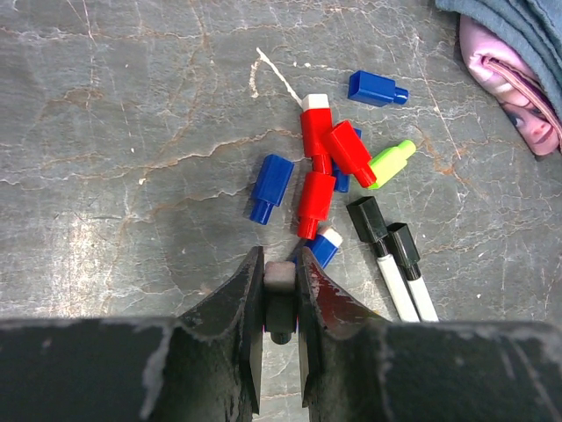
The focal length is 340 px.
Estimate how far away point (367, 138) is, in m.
0.195
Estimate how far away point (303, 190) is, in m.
0.175
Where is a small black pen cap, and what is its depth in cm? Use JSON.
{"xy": [400, 243], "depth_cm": 18.8}
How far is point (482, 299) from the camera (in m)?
0.228
